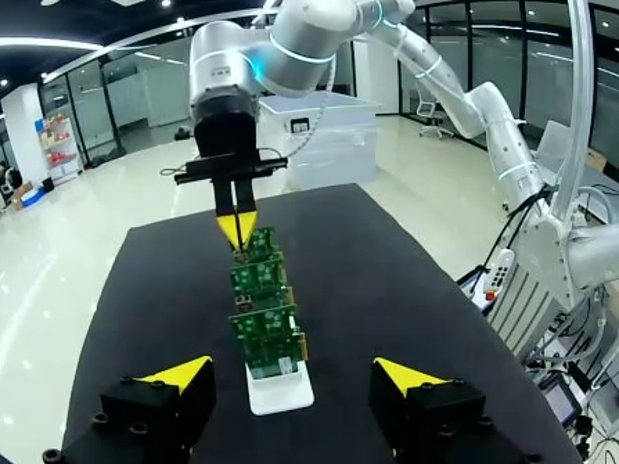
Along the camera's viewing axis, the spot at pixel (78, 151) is 4264mm out.
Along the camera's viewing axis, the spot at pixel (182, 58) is 4415mm out.
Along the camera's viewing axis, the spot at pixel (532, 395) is 267mm out.
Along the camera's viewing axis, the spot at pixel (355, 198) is 804mm out.
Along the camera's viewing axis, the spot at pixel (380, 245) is 599mm out.
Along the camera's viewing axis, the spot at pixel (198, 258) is 602mm out.
